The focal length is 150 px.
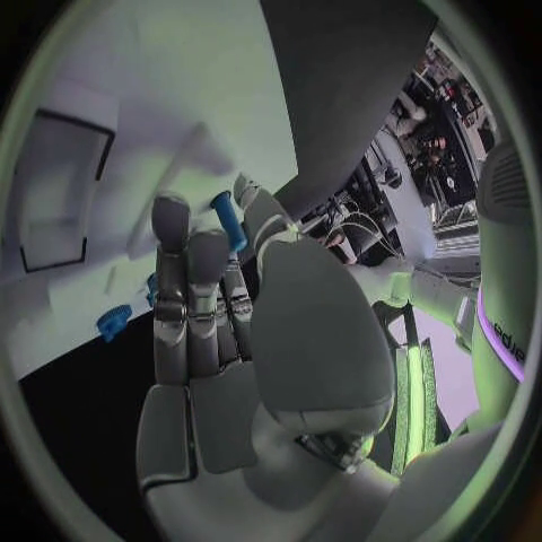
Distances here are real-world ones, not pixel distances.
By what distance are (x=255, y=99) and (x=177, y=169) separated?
6.0 centimetres

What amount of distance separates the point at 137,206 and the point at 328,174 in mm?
338

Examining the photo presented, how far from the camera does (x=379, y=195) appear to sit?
0.488 metres

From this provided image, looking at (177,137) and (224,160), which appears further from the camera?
(224,160)

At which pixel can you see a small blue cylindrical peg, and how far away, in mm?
(228, 221), 125 mm

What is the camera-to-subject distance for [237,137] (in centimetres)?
9.0

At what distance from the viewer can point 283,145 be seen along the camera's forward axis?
129 millimetres

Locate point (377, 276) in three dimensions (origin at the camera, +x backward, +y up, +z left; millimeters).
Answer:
(-350, -12, -300)

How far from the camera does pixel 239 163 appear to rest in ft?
0.380

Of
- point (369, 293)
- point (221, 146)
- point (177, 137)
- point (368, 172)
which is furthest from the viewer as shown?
point (368, 172)

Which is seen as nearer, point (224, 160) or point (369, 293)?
point (224, 160)

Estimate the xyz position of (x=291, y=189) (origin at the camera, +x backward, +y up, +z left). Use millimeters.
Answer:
(-253, 115, -44)

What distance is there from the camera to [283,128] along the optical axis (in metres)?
0.107

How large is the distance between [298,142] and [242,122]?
8.3 centimetres

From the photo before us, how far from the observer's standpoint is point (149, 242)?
0.363 feet

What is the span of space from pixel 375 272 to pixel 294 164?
0.336 m

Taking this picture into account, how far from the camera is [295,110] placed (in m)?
0.095

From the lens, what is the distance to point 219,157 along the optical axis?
0.313 feet
